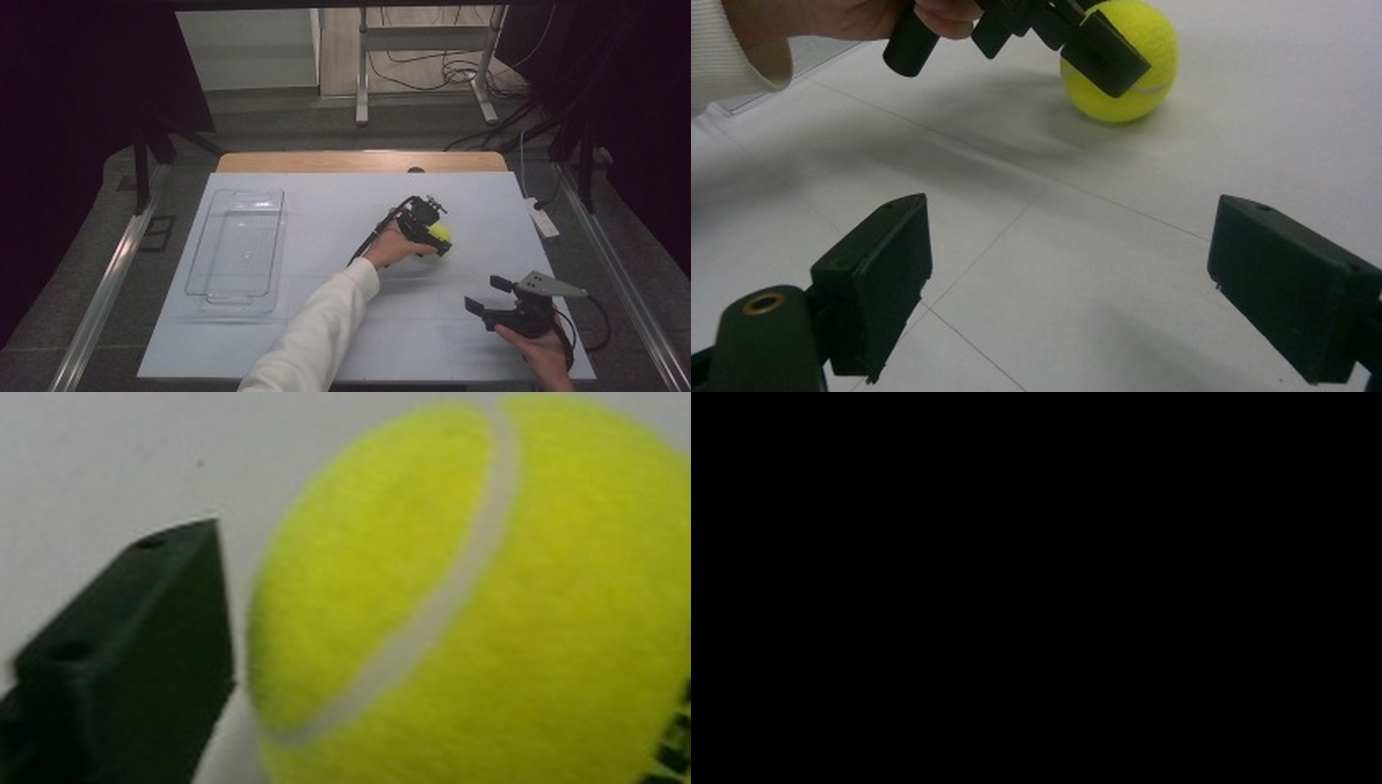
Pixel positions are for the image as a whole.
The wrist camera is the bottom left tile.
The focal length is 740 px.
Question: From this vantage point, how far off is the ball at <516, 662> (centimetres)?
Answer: It's 6.6 cm away.

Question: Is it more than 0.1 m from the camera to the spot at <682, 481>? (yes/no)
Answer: No.

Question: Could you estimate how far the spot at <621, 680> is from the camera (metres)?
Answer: Close to 0.065 m.

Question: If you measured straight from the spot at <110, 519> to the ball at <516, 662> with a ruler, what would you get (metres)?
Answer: approx 0.098 m

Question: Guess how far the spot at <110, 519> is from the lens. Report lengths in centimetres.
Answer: Maybe 14.2 cm.

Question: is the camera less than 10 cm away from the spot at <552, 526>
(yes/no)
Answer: Yes.

